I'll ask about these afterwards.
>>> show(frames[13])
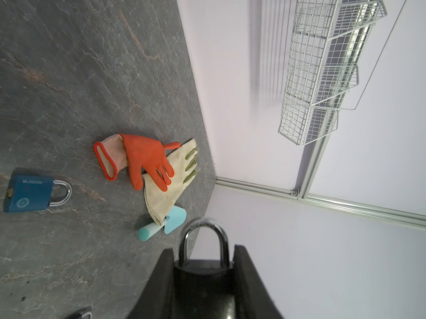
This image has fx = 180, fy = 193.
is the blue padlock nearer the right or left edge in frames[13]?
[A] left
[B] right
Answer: [A]
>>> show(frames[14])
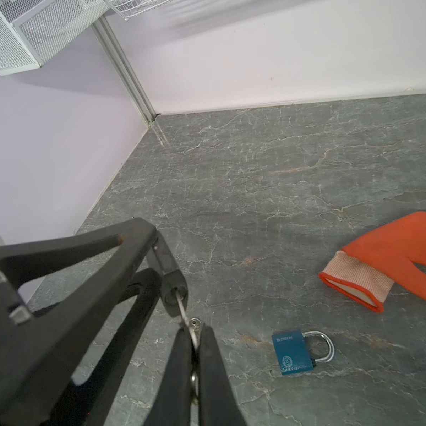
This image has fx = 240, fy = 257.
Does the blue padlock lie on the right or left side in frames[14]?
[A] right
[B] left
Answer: [A]
